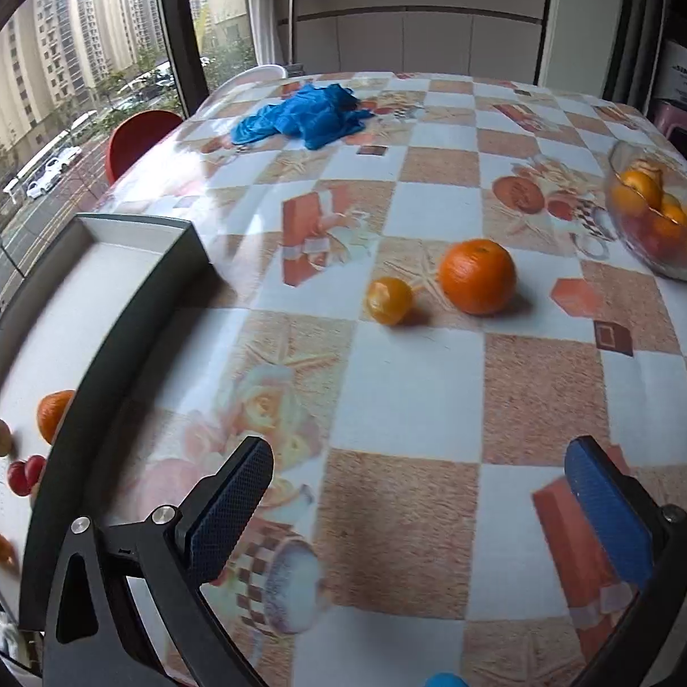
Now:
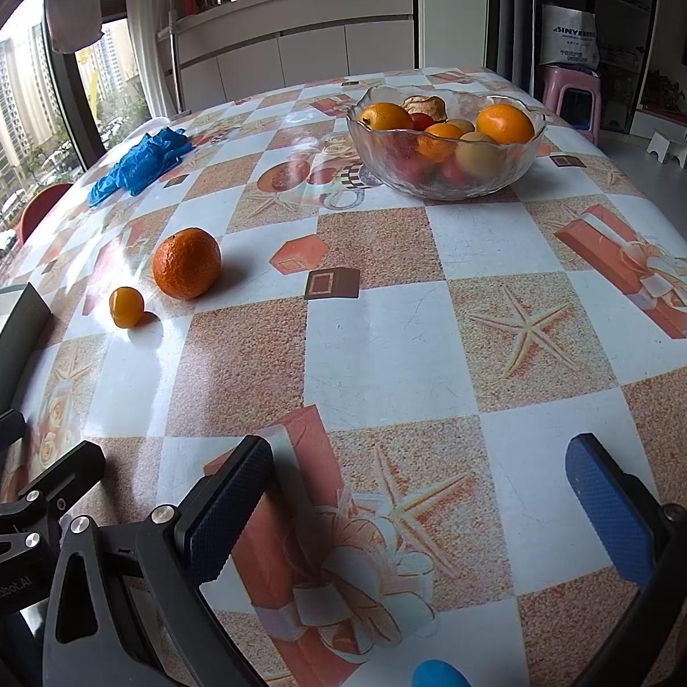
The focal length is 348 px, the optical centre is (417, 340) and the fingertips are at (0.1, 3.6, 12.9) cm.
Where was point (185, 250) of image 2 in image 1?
[497, 267]
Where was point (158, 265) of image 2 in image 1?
[455, 269]
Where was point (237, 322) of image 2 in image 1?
[541, 355]
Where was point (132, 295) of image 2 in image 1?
[405, 290]
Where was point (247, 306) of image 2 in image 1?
[546, 340]
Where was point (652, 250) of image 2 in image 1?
out of view
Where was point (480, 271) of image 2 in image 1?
out of view
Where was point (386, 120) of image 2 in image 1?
[647, 193]
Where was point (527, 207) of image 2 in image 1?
out of view
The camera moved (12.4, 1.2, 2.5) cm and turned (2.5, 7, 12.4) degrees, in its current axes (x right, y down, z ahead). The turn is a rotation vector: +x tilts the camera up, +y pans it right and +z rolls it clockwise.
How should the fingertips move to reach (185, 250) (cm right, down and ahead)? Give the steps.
Same point in image 1: (497, 267)
Lens distortion: too large to triangulate
Estimated depth ~ 13.5 cm
Right of the camera ~ -11.1 cm
Down from the camera ~ -4.3 cm
Offset = (right, down, depth) - fingertips = (-11.1, -4.3, 13.5) - (0.1, 3.6, 12.9) = (-11.2, -7.9, 0.6) cm
Would the fingertips close on that exact spot? no
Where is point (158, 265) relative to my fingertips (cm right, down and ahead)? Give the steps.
Same point in image 1: (455, 269)
Lens distortion: too large to triangulate
Estimated depth ~ 13.4 cm
Right of the camera ~ -12.8 cm
Down from the camera ~ -3.7 cm
Offset = (right, down, depth) - fingertips = (-12.8, -3.7, 13.4) - (0.1, 3.6, 12.9) = (-12.9, -7.3, 0.5) cm
Would the fingertips close on that exact spot? no
